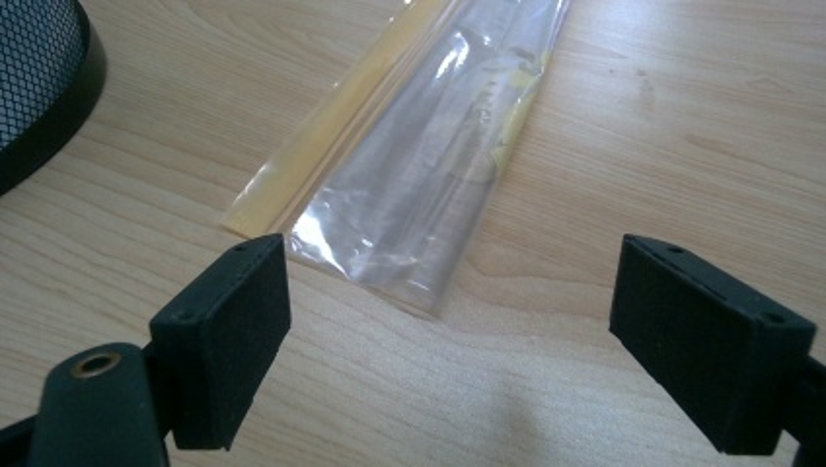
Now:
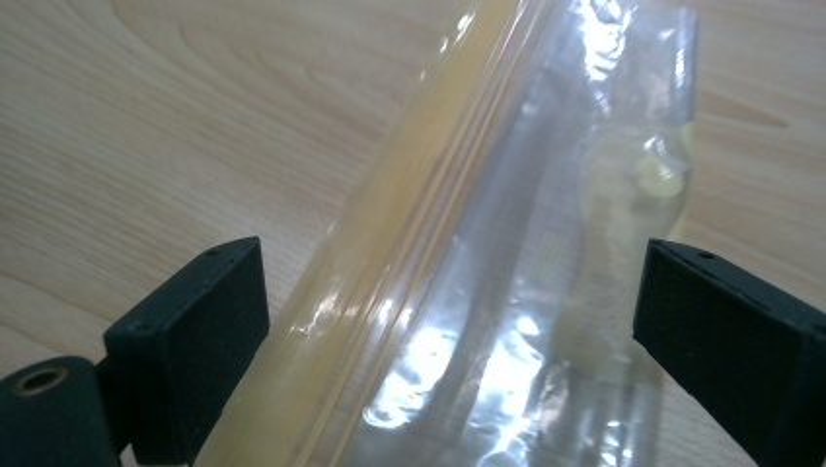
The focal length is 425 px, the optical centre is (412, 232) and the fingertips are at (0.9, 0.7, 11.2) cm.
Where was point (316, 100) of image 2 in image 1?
[312, 49]
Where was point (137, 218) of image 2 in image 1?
[203, 108]
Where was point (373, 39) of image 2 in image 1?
[350, 17]
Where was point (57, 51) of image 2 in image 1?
[156, 28]
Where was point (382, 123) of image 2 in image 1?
[352, 60]
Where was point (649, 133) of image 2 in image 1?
[522, 58]
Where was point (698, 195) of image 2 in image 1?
[544, 92]
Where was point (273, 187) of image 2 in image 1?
[283, 92]
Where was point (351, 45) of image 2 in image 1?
[336, 20]
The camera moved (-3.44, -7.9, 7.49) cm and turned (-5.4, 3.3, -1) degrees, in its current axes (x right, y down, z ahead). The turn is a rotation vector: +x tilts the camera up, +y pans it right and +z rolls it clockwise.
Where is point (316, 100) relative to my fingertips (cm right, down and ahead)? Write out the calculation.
Same point in image 1: (312, 49)
Lens distortion: small
Corrected for the turn = (312, 49) rotated by (5.4, -3.3, 1) degrees = (284, -6)
Shift in y = -6 − 100 = -106 px
Pixels from centre = -6 − 232 = -238 px
Depth = (focal length × move down − pixels from centre × move ahead) ÷ shift = (425 × (-7.9) − (-238) × 7.49) ÷ (-106) = (-3357.5 − (-1782.62)) ÷ (-106) = -1574.88 ÷ (-106) = 14.9 cm
Right of the camera = (x − centre x) × depth ÷ focal length = (316 − 412) × 14.9 ÷ 425 = -3.4 cm
Down from the camera = (y − centre y) × depth ÷ focal length = (100 − 232) × 14.9 ÷ 425 = -4.6 cm
From the fingertips = (right, down, depth) − fingertips = (-3.4, -4.6, 14.9) − (0.9, 0.7, 11.2) = (-4.3, -5.3, 3.7) cm
Is that point where the fingertips would close? no
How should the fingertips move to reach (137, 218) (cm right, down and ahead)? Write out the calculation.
Same point in image 1: (203, 108)
Lens distortion: small
Corrected for the turn = (203, 108) rotated by (5.4, -3.3, 1) degrees = (167, 54)
Shift in y = 54 − 218 = -164 px
Pixels from centre = 54 − 232 = -178 px
Depth = (focal length × move down − pixels from centre × move ahead) ÷ shift = (425 × (-7.9) − (-178) × 7.49) ÷ (-164) = (-3357.5 − (-1333.22)) ÷ (-164) = -2024.28 ÷ (-164) = 12.3 cm
Right of the camera = (x − centre x) × depth ÷ focal length = (137 − 412) × 12.3 ÷ 425 = -8.0 cm
Down from the camera = (y − centre y) × depth ÷ focal length = (218 − 232) × 12.3 ÷ 425 = -0.4 cm
From the fingertips = (right, down, depth) − fingertips = (-8.0, -0.4, 12.3) − (0.9, 0.7, 11.2) = (-8.9, -1.1, 1.1) cm
Is that point where the fingertips would close? no
